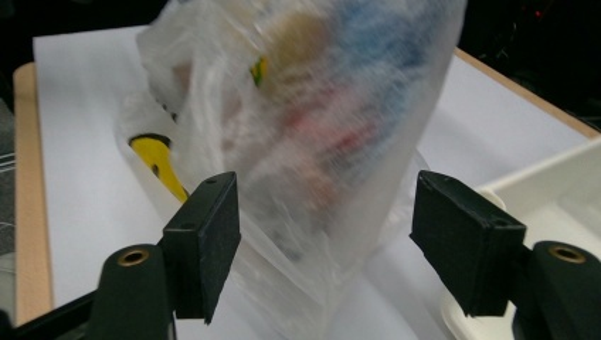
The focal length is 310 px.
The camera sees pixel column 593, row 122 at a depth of 57.9 in.
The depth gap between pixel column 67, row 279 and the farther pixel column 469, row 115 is 6.2 in.
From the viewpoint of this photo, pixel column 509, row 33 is 61.0 in away.
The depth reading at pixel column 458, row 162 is 11.8 in.
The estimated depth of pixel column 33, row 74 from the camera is 13.3 in.
